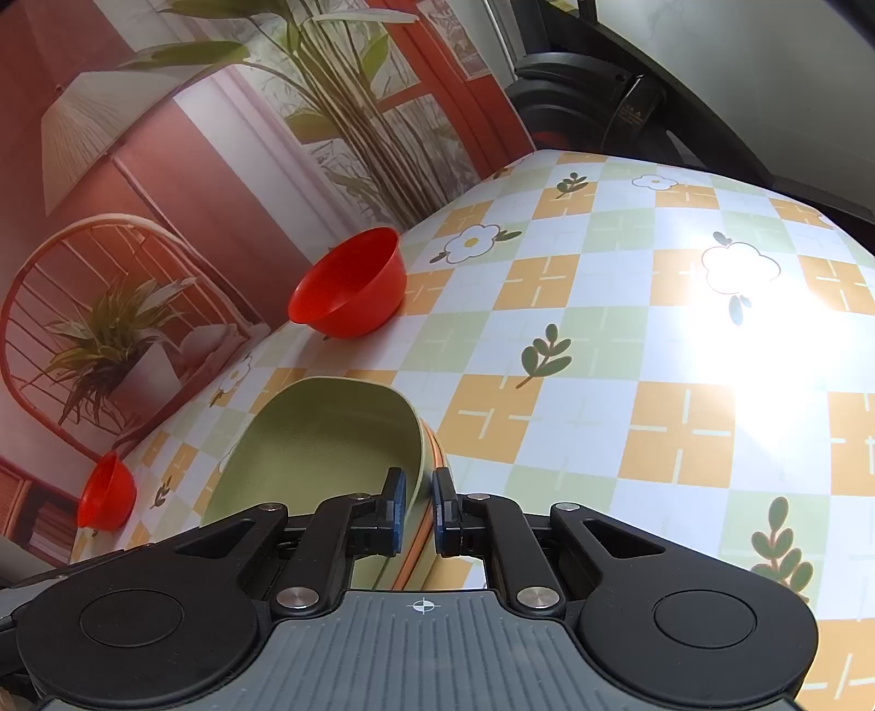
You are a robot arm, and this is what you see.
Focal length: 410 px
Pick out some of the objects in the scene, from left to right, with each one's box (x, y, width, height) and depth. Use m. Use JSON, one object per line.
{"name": "red bowl", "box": [77, 451, 59, 80], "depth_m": 0.361}
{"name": "red bowl", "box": [288, 227, 119, 111], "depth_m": 0.390}

